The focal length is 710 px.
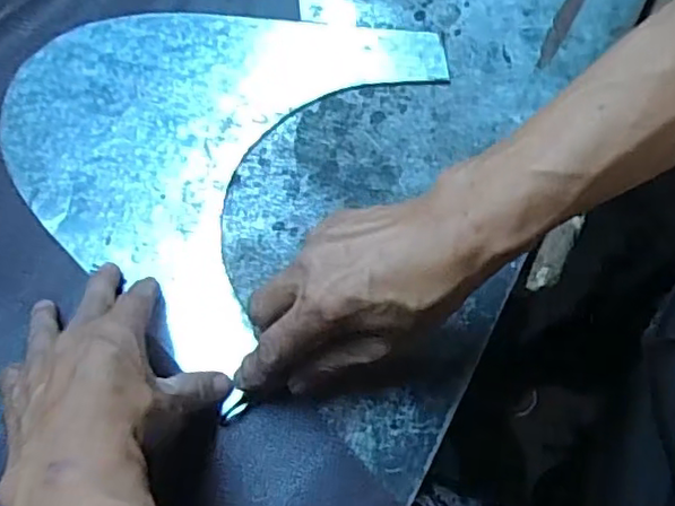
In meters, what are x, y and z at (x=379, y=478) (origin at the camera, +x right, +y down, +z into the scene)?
(0.023, 0.126, 0.396)

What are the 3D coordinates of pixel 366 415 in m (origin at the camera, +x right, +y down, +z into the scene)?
(0.017, 0.094, 0.410)

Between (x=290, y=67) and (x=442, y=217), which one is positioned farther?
(x=290, y=67)

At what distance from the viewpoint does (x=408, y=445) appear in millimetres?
401

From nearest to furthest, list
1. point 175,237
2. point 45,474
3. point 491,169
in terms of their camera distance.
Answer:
point 45,474 → point 491,169 → point 175,237

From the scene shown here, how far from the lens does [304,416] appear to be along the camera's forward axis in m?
0.411

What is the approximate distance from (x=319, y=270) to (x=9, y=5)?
0.376 m

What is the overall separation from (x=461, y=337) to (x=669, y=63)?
0.623 ft

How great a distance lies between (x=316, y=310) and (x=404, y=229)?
6.0 centimetres

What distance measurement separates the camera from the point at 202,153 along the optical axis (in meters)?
0.486

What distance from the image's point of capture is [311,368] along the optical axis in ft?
1.241

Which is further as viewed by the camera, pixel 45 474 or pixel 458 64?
pixel 458 64

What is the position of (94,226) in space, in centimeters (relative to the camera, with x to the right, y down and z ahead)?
(-15.8, -1.7, 46.3)

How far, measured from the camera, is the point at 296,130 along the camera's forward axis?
496 mm

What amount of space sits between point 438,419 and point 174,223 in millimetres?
209

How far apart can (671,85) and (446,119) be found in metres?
0.197

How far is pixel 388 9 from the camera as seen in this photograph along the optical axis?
1.763 feet

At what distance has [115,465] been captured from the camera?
10.99 inches

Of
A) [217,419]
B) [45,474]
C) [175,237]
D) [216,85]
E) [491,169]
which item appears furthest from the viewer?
[216,85]

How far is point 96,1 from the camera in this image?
0.557 metres

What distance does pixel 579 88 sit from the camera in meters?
0.335

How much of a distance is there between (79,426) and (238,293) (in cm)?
16.4
